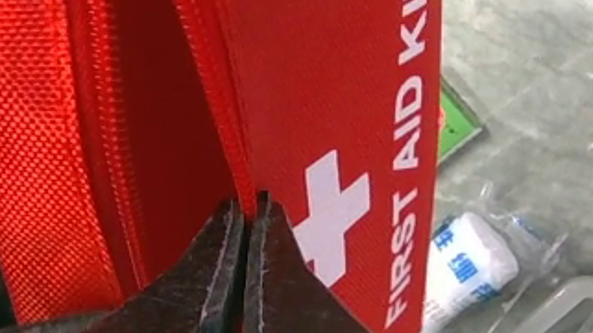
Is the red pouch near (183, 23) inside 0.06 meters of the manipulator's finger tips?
Yep
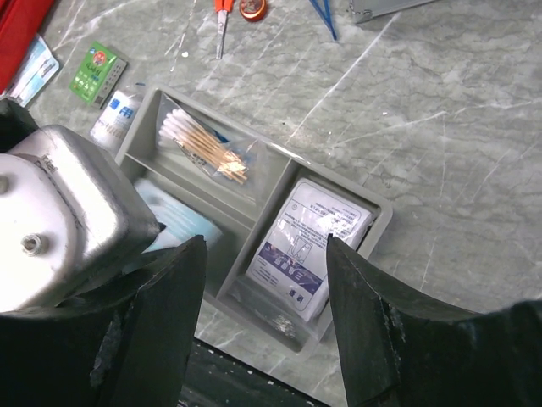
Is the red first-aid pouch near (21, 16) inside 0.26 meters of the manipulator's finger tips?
Nope
